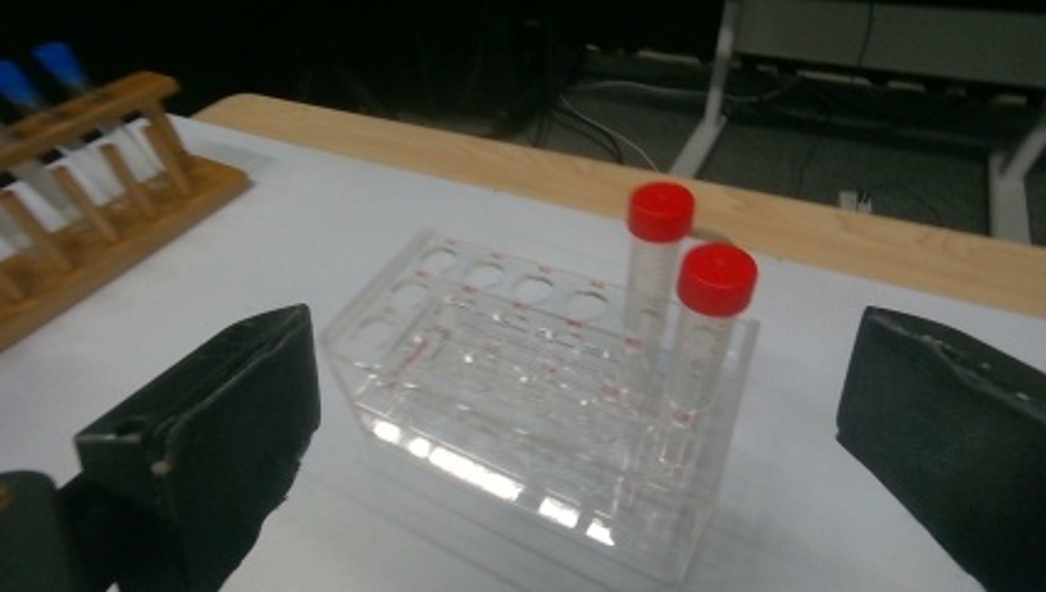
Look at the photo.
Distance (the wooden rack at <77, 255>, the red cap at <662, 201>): 38.6 centimetres
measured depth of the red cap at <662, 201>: 16.8 centimetres
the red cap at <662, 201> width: 1.9 centimetres
